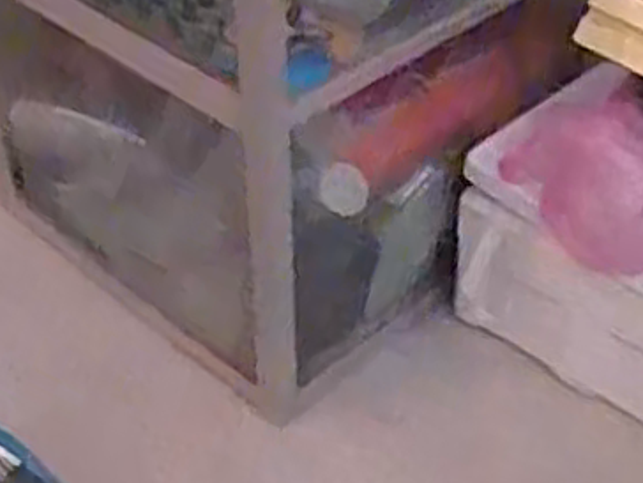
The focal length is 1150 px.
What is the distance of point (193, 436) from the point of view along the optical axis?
1667 mm

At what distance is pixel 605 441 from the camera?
5.186ft

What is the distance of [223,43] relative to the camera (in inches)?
51.47

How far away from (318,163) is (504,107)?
56.0 cm

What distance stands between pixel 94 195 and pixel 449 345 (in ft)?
1.92

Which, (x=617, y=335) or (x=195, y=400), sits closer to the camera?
(x=617, y=335)

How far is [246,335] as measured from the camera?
67.09 inches

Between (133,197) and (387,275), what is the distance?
402 millimetres

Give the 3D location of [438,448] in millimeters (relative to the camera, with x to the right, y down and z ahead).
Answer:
(167, 293, 1641)

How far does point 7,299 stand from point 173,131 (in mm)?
416

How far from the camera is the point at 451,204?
1730 mm

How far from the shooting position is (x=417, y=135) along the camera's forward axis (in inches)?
68.33

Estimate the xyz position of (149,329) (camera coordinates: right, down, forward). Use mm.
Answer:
(-265, 136, 1780)

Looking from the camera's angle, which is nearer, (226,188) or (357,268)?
(226,188)

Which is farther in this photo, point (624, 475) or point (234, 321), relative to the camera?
point (234, 321)

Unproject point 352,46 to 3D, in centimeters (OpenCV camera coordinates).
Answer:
(3.8, -24.1, 141.7)

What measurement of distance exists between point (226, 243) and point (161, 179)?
13.5cm

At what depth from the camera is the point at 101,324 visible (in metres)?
1.79

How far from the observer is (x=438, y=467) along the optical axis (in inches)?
63.93

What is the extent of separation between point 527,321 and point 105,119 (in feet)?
2.22

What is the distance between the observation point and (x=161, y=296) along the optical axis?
177.2 centimetres
